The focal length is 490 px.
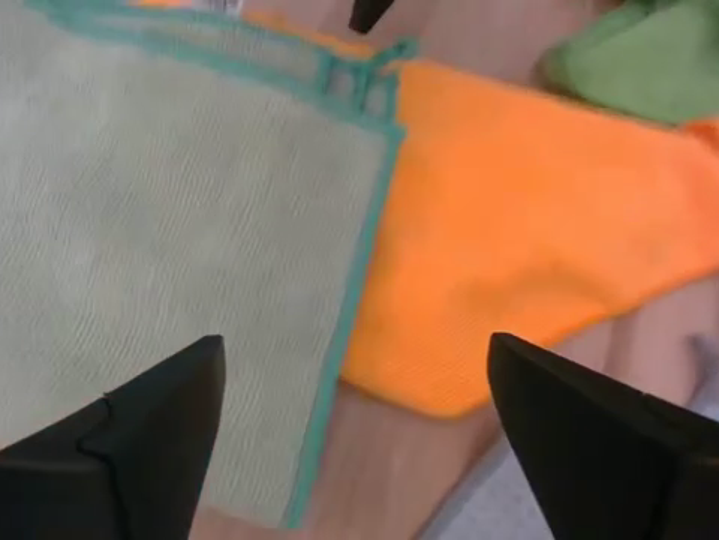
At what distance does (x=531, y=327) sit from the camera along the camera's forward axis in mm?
210

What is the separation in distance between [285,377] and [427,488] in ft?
0.23

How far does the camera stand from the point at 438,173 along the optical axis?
221 millimetres

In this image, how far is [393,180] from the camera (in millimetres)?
214

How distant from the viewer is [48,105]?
0.20 m

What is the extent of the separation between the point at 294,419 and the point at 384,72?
156 millimetres

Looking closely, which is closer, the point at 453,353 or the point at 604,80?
the point at 453,353

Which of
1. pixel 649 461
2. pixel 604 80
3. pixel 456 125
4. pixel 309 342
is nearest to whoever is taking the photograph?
pixel 649 461

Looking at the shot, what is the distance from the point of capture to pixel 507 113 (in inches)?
9.38

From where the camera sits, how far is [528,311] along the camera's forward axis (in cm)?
21.1

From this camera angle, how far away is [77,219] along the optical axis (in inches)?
7.41

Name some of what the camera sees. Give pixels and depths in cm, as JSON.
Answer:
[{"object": "orange towel", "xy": [537, 225], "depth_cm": 22.3}]

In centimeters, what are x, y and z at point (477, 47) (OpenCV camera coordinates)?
(6.3, -12.1, 27.0)

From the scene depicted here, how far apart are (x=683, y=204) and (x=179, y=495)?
0.26 meters

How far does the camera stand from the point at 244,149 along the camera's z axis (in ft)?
0.70

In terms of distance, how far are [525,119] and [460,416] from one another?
0.466 ft

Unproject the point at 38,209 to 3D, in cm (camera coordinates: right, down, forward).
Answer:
(-13.1, -2.5, 18.6)

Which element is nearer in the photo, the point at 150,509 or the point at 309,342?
the point at 150,509
